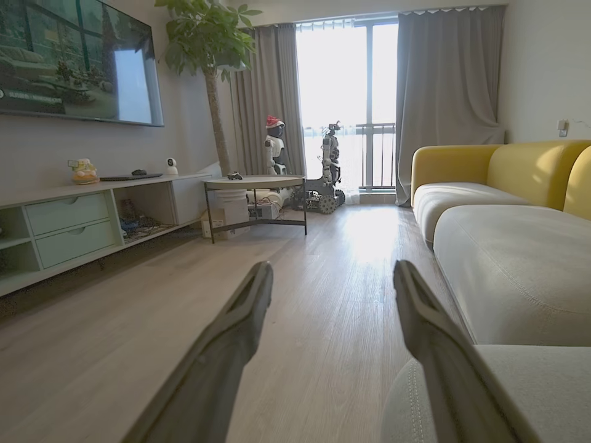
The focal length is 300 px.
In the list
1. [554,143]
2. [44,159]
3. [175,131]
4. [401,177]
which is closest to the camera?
[554,143]

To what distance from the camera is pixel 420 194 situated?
231.0cm

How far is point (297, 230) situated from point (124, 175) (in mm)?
1323

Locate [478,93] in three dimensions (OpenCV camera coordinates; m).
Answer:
(1.941, -1.365, 3.025)

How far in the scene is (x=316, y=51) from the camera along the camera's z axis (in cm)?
365.3

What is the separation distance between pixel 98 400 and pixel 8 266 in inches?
40.02

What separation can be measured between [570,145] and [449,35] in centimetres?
243.5

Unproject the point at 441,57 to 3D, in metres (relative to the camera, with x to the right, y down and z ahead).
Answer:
(1.581, -1.780, 3.129)

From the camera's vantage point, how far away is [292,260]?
188.2 centimetres

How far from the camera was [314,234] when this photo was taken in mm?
2450

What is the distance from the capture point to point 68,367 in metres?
1.04

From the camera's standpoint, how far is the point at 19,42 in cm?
162.8

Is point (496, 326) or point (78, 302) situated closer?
point (496, 326)

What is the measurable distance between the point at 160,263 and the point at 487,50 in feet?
12.06

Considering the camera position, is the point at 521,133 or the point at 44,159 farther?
the point at 521,133

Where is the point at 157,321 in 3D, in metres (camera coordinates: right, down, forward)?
(-0.545, 0.402, 1.291)

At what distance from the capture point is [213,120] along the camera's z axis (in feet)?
9.55

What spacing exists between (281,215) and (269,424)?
2.51 m

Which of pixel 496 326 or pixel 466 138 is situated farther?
pixel 466 138

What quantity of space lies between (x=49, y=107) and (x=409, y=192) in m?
3.06

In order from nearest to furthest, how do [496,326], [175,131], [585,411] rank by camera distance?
[585,411], [496,326], [175,131]

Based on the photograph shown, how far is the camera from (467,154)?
2.45 metres

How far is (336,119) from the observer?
3.76 meters
